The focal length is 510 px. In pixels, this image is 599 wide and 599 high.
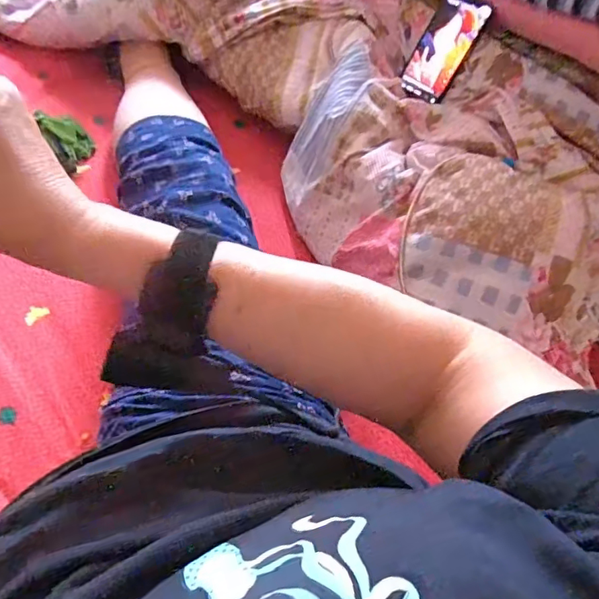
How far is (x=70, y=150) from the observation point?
2.320ft

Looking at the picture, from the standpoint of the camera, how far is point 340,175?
60.0cm

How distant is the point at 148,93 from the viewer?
755 millimetres

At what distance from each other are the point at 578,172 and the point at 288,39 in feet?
1.371

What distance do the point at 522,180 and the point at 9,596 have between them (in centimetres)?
52.0

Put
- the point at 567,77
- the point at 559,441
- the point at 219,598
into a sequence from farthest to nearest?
the point at 567,77, the point at 559,441, the point at 219,598

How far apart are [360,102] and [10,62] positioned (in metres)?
0.596

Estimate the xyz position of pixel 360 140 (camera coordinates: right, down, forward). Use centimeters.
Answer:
(7.0, -18.0, 58.5)

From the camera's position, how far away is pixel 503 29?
25.48 inches

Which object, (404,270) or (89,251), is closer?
(89,251)

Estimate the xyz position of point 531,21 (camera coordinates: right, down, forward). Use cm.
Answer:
(27.9, -33.3, 61.4)

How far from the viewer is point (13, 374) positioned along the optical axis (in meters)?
0.552

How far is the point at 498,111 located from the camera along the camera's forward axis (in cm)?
61.3

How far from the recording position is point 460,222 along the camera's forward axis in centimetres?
51.5

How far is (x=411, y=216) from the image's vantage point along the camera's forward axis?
1.801ft

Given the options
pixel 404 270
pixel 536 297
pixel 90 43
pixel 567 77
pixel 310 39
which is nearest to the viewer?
pixel 536 297

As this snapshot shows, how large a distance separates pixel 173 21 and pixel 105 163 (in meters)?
0.234

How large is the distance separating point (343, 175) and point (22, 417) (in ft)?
1.411

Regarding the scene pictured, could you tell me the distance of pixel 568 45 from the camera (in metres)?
0.592

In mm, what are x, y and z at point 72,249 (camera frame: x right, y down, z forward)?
(-115, -25, 268)

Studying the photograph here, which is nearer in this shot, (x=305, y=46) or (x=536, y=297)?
(x=536, y=297)

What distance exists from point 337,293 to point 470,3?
0.578 m

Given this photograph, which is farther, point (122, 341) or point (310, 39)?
point (310, 39)
